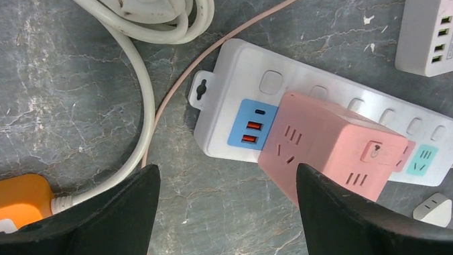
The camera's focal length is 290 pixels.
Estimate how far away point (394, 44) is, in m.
0.259
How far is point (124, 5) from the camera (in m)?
0.136
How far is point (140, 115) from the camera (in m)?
0.197
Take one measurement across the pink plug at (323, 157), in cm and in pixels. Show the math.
Real size ≈ 8.0 cm
Opposite edges: (269, 132), (383, 186)
Apparent size = √((383 - 269)² + (186 - 132)²) = 126 px
